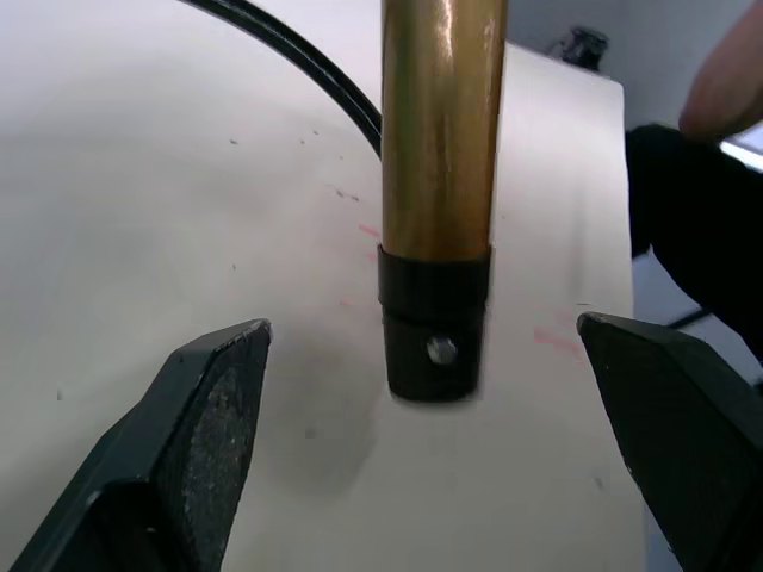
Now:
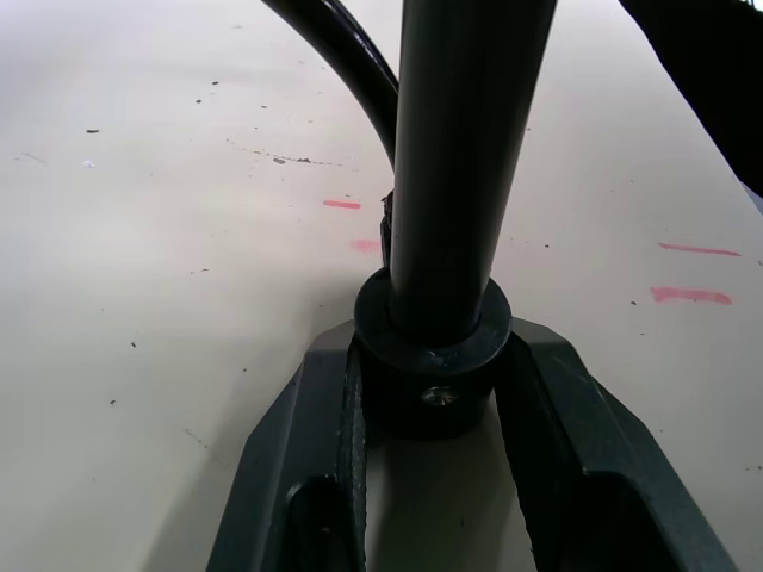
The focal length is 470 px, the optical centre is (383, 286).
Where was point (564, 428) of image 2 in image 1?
on the gripper
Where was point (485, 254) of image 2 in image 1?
on the gripper
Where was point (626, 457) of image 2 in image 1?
on the gripper
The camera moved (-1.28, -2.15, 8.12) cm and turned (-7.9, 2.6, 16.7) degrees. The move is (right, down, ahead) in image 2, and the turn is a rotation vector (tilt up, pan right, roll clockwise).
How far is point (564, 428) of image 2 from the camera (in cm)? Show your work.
Match in image 1: it moves with the camera, so can't triangulate
Estimated depth ≈ 6.2 cm
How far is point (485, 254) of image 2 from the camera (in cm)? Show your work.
Match in image 1: it moves with the camera, so can't triangulate
Estimated depth ≈ 6.7 cm
